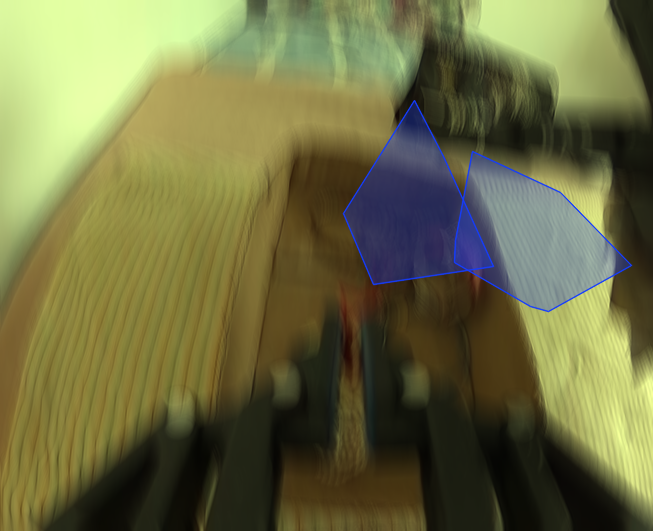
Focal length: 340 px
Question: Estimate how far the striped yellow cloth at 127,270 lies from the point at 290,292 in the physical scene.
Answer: 13cm

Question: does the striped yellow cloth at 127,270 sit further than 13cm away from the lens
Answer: yep

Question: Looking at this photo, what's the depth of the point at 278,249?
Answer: 27cm

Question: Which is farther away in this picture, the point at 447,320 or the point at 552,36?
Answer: the point at 552,36

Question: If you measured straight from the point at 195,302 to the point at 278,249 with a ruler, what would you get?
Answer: 8cm

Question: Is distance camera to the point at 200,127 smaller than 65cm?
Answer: yep

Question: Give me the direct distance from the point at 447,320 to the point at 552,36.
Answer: 191cm

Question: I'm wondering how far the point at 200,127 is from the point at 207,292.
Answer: 24cm

